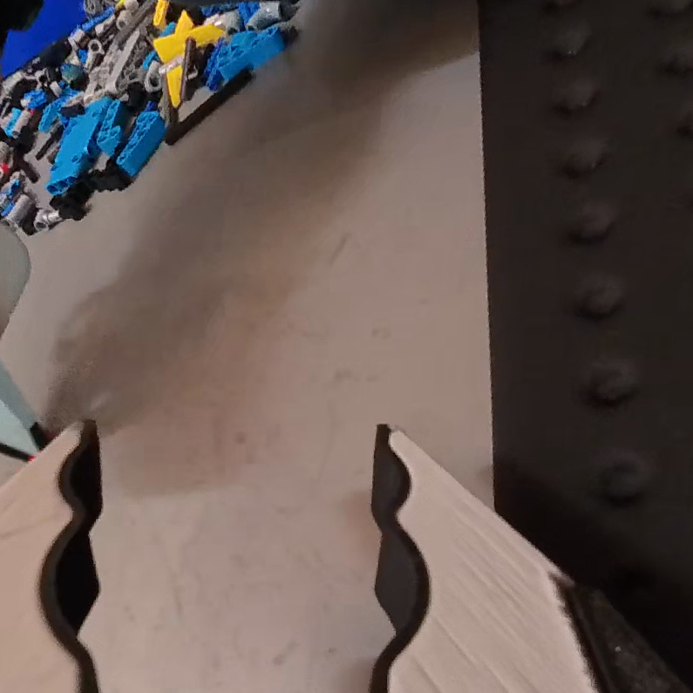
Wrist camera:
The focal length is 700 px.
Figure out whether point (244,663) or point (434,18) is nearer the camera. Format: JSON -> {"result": "point (244,663)"}
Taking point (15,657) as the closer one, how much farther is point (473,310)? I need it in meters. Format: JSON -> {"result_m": 0.132}
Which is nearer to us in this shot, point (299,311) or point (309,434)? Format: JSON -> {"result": "point (309,434)"}
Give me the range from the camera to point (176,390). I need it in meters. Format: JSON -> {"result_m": 0.237}
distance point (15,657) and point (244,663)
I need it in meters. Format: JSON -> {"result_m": 0.104}
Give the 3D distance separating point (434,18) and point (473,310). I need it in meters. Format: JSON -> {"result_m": 0.141}
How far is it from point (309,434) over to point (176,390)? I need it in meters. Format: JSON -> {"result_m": 0.061}
